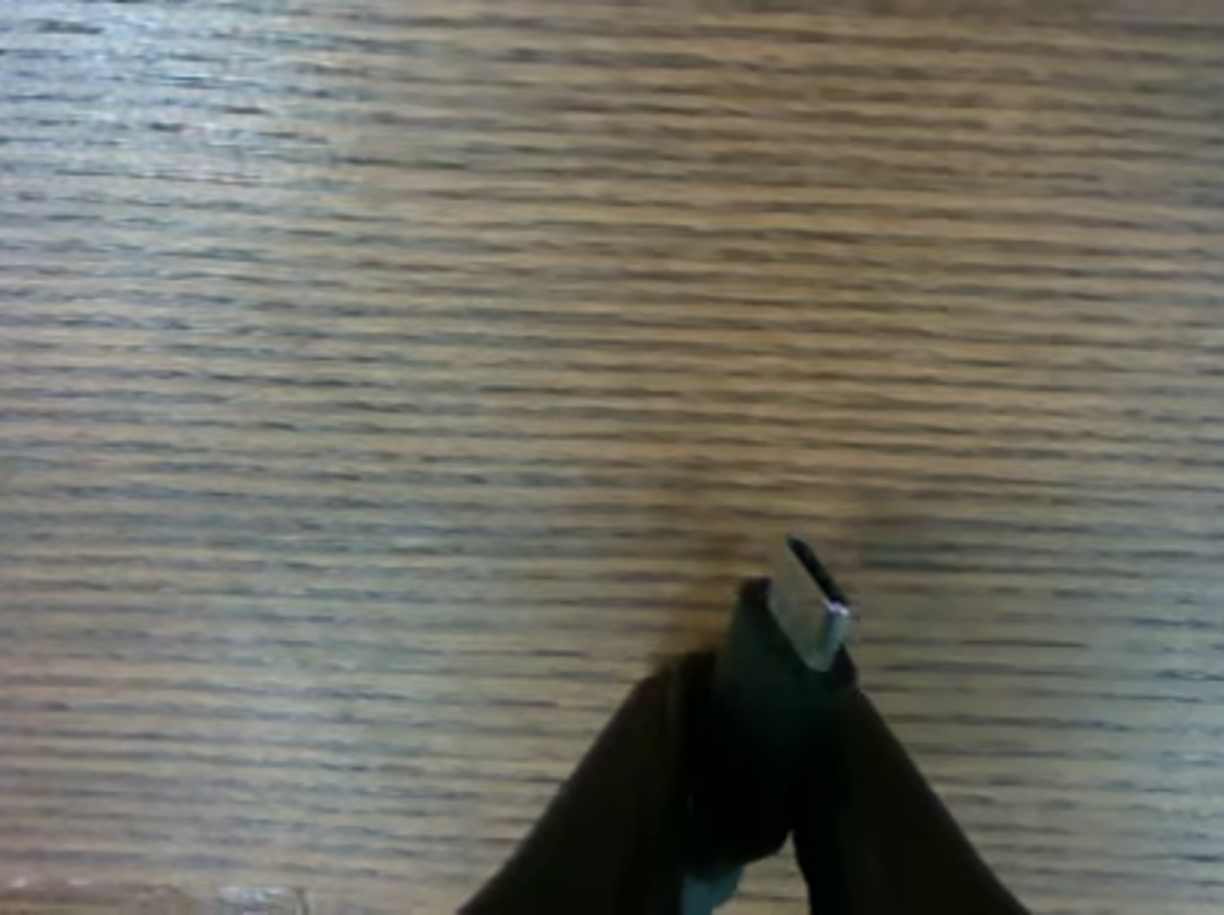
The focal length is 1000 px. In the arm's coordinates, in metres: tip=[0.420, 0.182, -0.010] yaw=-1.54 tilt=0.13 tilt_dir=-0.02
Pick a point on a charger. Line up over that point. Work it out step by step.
Charger: at (809, 620)
Spot straight below the gripper: (749, 725)
Gap right in the image ≈ 0.005 m
Gap up in the image ≈ 0.014 m
Image right, in the arm's axes = (cos(yaw), sin(yaw)) = (cos(-1.54), sin(-1.54)) = (0.031, -1.000)
Image up, in the arm's axes = (-sin(yaw), cos(yaw)) = (1.000, 0.031)
Move = gap right × image right + gap up × image up = 0.005 × (0.031, -1.000) + 0.014 × (1.000, 0.031) = (0.014, -0.005) m
New position = tip + move = (0.420, 0.182) + (0.014, -0.005) = (0.434, 0.177) m
Distance to move = √(0.014² + (-0.005)²) = 0.015 m
Lined up to begin with (within 0.02 m)? 0.015 < 0.02, so yes
